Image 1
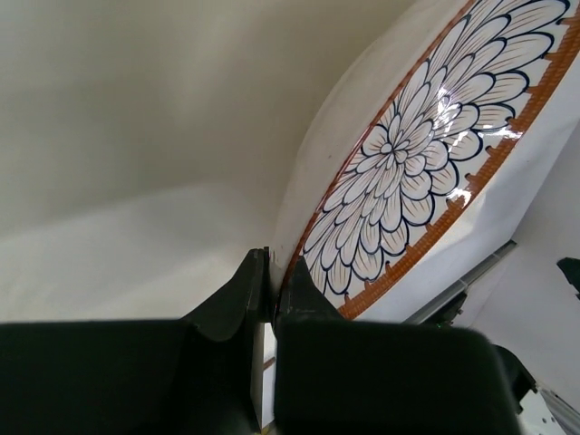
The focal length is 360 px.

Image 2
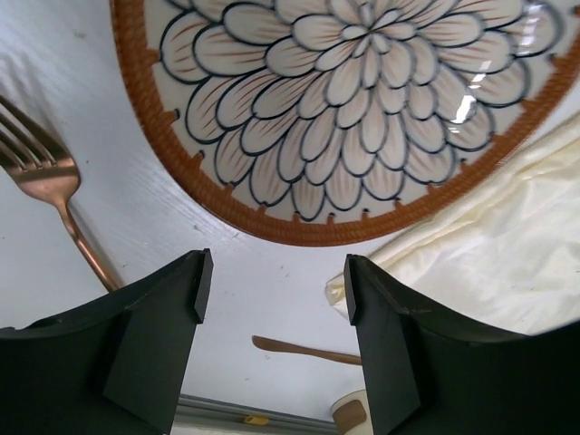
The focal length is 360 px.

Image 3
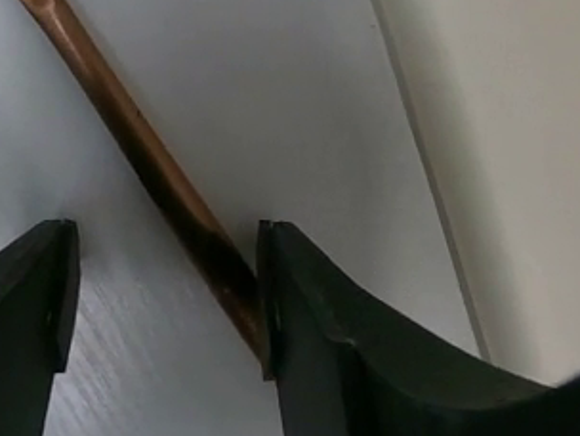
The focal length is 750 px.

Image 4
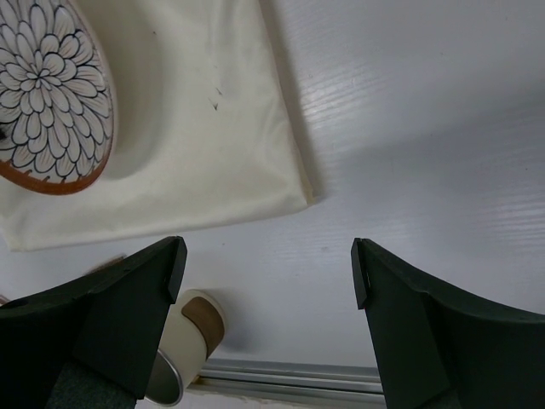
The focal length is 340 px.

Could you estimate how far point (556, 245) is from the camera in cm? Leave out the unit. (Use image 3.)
15.8

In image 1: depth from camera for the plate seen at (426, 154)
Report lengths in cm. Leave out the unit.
21.1

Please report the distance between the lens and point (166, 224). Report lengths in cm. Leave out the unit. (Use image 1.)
15.5

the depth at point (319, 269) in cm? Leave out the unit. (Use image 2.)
27.4

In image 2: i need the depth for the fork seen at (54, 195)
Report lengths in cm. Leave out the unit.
16.4

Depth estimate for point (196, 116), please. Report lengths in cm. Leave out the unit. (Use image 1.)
13.5

